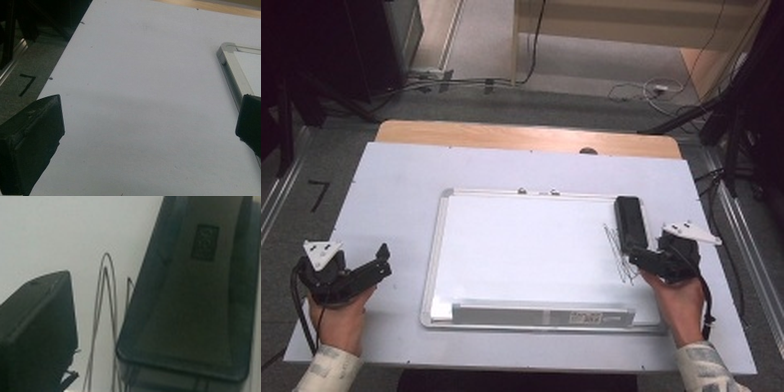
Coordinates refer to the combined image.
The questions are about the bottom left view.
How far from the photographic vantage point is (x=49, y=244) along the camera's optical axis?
20.6 centimetres

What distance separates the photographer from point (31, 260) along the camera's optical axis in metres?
0.201

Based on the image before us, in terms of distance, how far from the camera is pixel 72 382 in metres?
0.161

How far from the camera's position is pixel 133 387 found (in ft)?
0.512

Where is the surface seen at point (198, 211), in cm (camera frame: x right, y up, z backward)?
(3.3, 4.0, -16.9)

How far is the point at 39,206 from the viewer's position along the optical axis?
221 millimetres

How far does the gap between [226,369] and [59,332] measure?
0.064 meters

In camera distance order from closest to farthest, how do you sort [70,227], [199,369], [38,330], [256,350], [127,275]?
[38,330] → [199,369] → [256,350] → [127,275] → [70,227]

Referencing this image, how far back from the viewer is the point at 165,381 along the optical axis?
13.5 cm

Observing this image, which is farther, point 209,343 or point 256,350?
point 256,350

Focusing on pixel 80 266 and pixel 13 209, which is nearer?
pixel 80 266

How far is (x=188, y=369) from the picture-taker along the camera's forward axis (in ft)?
0.415

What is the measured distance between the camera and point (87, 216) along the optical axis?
214mm

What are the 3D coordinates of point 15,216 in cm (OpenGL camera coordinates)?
(-6.7, 4.6, -21.9)

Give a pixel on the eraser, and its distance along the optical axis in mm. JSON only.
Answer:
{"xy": [199, 263], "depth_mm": 152}

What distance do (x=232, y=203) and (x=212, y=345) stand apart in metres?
0.078

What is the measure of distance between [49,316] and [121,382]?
8.1 cm

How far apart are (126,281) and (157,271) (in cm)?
3.9
